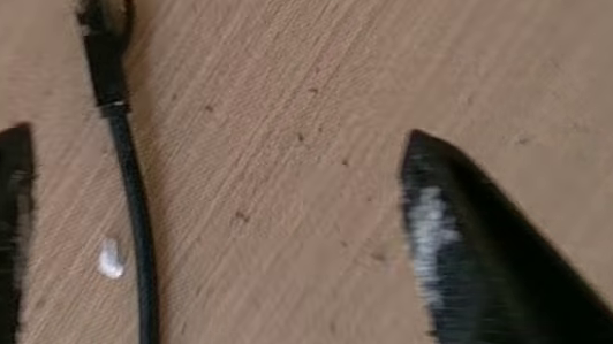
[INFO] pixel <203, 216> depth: 20.6 cm.
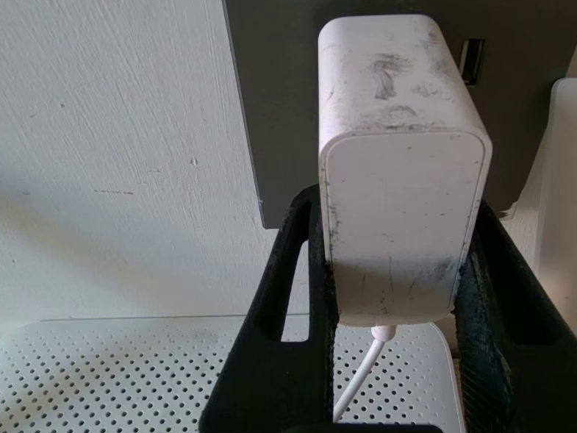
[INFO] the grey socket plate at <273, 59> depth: 12.7 cm.
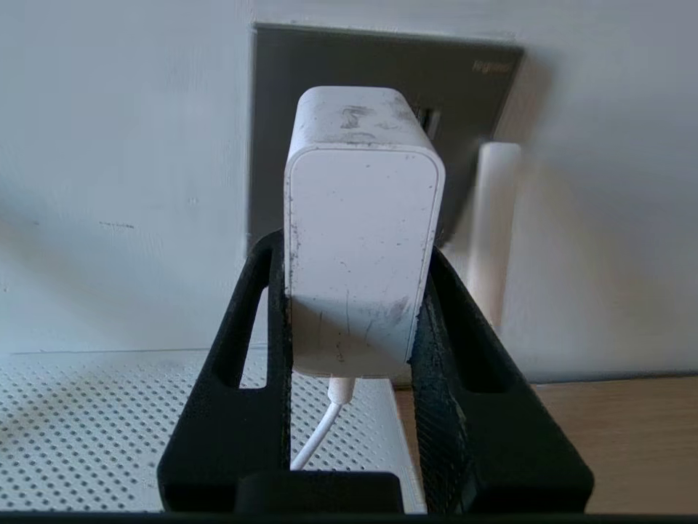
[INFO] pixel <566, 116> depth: 20.1 cm.
